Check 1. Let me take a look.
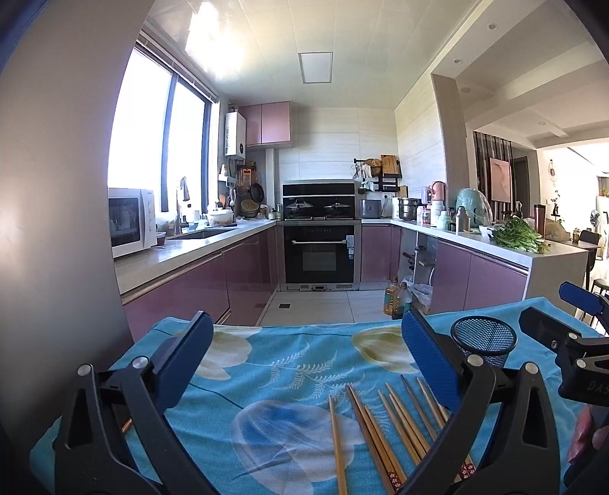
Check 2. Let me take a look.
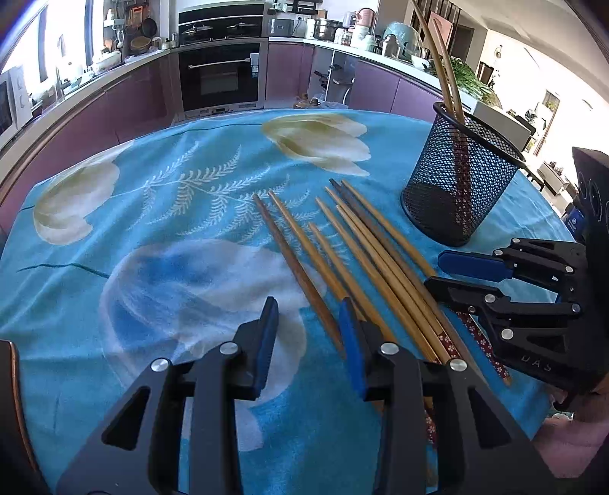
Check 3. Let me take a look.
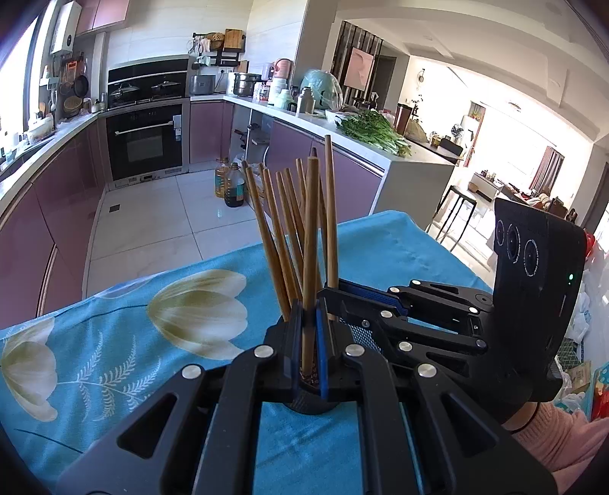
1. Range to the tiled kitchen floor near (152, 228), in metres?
~1.40 m
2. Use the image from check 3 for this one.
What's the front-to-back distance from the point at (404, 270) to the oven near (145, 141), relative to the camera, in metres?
~1.22 m
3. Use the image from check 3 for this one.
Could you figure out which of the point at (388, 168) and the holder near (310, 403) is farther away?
the point at (388, 168)
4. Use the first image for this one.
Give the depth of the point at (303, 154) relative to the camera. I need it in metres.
~2.88 m
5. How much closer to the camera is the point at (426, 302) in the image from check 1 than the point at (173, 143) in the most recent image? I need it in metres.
0.27 m
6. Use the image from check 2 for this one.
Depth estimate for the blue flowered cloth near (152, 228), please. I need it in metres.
~0.15 m
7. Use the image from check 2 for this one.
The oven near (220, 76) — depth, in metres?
~1.66 m
